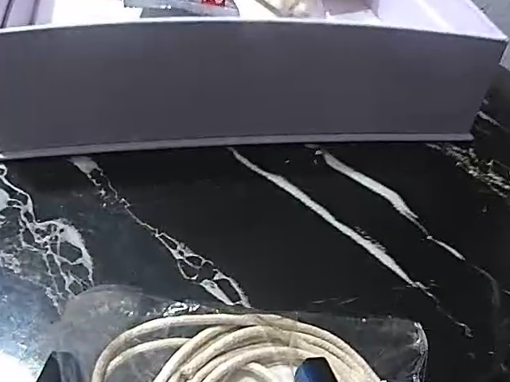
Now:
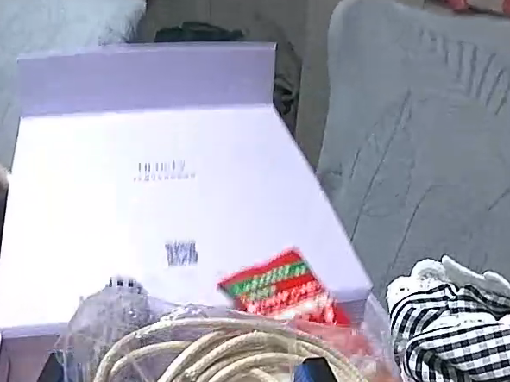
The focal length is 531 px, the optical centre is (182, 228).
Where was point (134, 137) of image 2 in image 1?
out of view
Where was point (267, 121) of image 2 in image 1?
out of view
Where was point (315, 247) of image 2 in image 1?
out of view
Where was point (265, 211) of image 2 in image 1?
out of view
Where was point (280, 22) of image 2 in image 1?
out of view
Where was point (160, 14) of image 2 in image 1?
out of view
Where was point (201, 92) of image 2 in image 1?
out of view
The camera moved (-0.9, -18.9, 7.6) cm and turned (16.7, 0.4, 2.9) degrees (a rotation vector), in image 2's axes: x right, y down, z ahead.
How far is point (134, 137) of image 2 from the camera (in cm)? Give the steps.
In image 1: out of view, so can't triangulate
Depth by eye ≈ 41.6 cm
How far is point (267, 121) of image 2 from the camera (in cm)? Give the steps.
In image 1: out of view, so can't triangulate
Depth by eye ≈ 44.2 cm
